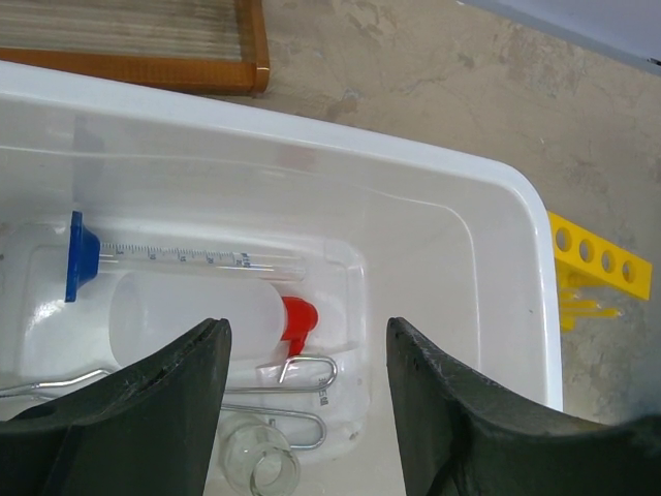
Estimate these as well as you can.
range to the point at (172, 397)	9.1 cm.
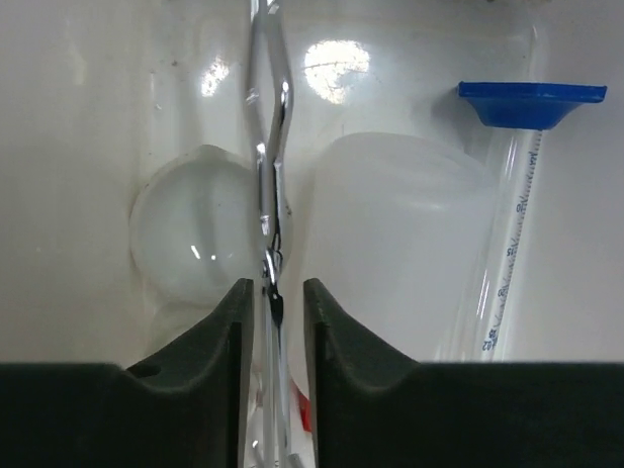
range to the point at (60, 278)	18.9 cm.
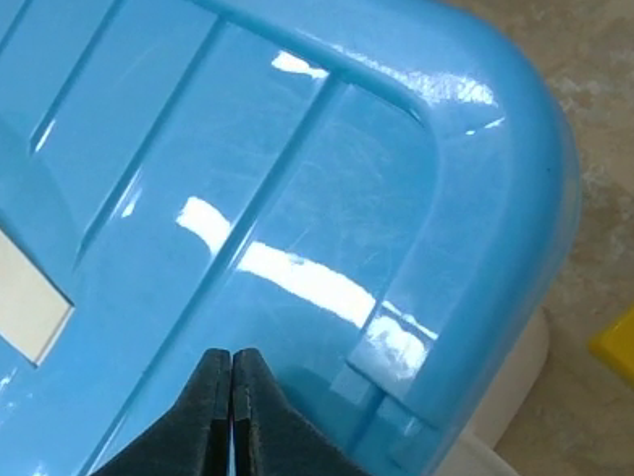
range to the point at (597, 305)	29.8 cm.
